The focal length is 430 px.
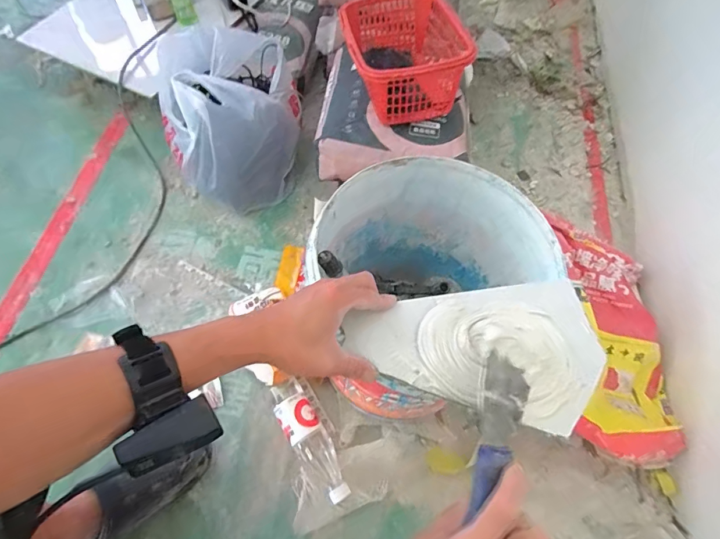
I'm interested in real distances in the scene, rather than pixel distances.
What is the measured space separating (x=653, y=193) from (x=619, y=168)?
10.2cm

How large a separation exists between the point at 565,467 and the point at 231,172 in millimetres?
801

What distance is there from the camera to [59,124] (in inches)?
40.54

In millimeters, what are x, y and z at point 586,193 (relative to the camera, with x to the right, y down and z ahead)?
(544, -182, 1021)

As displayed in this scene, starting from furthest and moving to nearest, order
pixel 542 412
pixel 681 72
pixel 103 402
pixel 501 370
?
pixel 681 72, pixel 542 412, pixel 501 370, pixel 103 402

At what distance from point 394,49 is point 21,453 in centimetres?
86.8

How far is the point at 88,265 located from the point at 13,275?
0.474ft

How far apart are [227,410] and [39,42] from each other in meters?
1.001

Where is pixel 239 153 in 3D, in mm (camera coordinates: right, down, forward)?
(-233, -225, 821)

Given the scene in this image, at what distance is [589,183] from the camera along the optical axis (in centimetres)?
103.4

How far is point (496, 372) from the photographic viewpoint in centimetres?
36.8

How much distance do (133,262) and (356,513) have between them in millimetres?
615

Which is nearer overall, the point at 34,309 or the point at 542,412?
the point at 542,412

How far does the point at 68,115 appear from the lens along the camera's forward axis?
41.14 inches

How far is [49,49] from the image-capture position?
1.023m

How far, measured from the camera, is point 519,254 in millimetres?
633

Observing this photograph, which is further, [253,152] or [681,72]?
[681,72]

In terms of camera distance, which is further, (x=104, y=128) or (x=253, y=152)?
(x=104, y=128)

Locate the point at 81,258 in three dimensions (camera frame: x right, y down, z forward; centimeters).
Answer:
(-55.4, -2.3, 84.5)

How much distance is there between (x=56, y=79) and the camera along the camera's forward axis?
1.093 m

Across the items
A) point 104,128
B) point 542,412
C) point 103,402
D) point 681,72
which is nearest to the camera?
point 103,402

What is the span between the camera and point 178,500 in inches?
25.84

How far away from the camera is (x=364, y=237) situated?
71.2 cm
